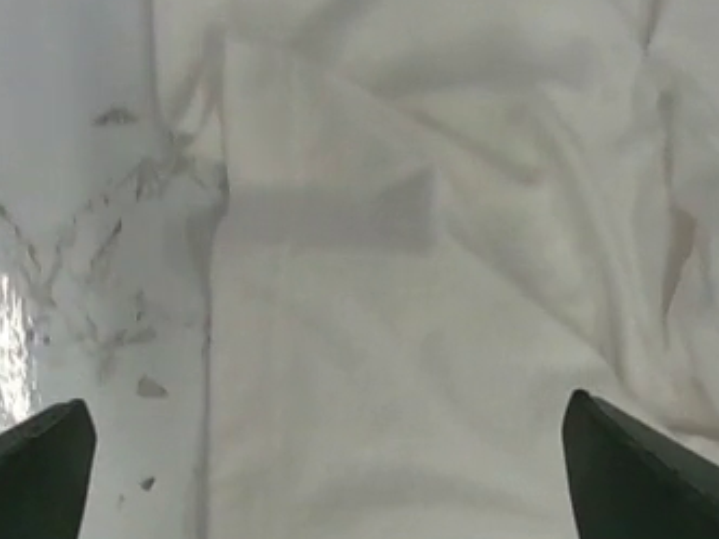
Looking at the spot at pixel <481, 490> and the spot at pixel <20, 453>, the one further back is the spot at pixel <481, 490>.
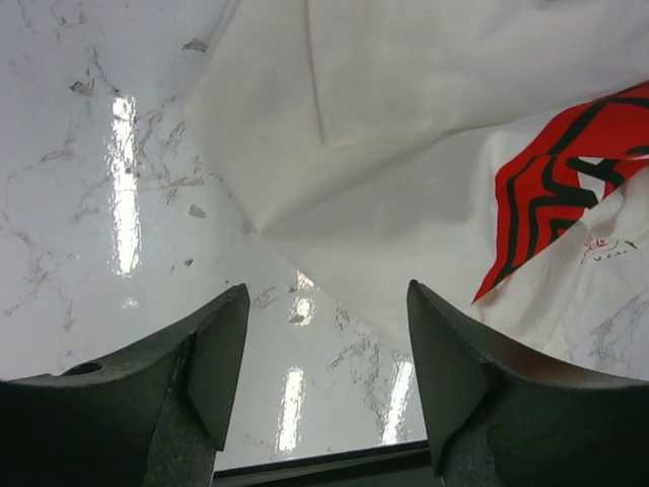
Looking at the spot at pixel <631, 354> and the spot at pixel <538, 203>, the one further back is the spot at pixel <631, 354>.
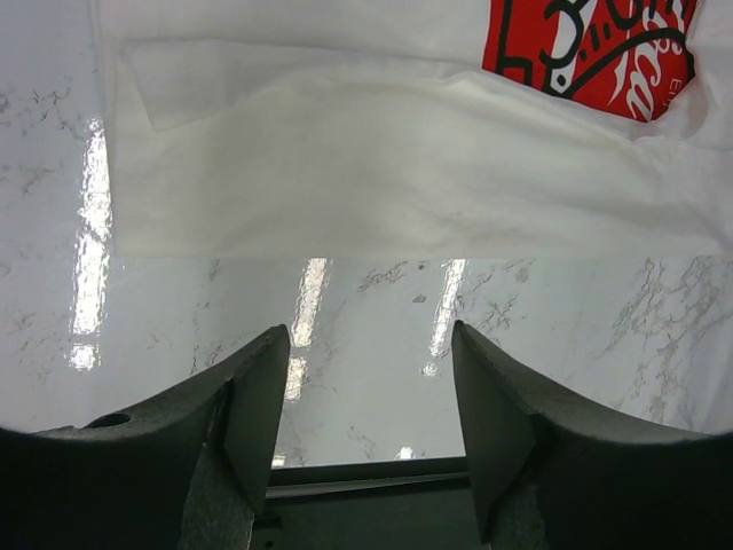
Looking at the spot at pixel <138, 144> and the spot at pixel <239, 532>, the one further back is the spot at pixel <138, 144>.
